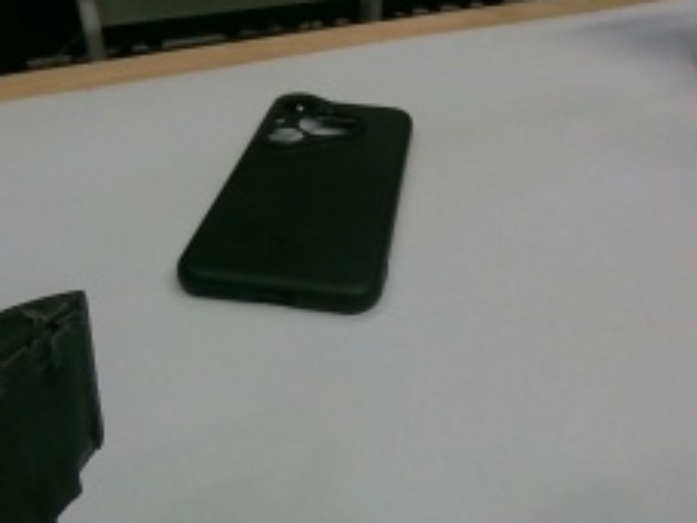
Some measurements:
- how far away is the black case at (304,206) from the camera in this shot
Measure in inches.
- Approximately 11.2 in.
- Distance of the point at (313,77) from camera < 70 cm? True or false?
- true
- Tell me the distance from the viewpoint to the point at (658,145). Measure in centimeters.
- I'd estimate 36.1 cm.
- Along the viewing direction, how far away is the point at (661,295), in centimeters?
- The depth is 25.8 cm.
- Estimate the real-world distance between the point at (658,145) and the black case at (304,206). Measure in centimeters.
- The distance is about 20.7 cm.
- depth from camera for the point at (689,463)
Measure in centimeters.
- Roughly 19.3 cm.
